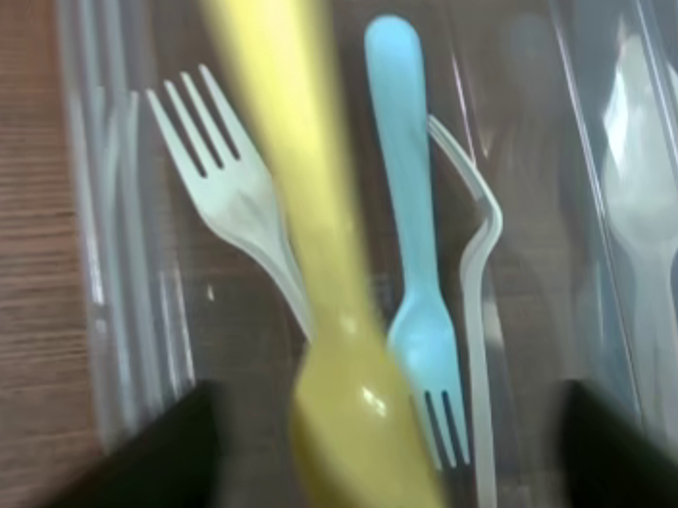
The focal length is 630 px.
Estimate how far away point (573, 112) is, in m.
0.255
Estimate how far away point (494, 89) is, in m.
0.249
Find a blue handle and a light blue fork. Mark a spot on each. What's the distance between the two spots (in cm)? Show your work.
Blue handle: at (391, 43), depth: about 22.9 cm
Light blue fork: at (418, 337), depth: about 21.2 cm
Gap in the image plane: about 10.4 cm
Depth gap = 22.9 - 21.2 = 1.7 cm
Total distance = sqrt(gap in the image plane^2 + depth gap^2) = sqrt(10.4^2 + 1.7^2) = 10.5 cm
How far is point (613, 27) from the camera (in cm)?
26.7
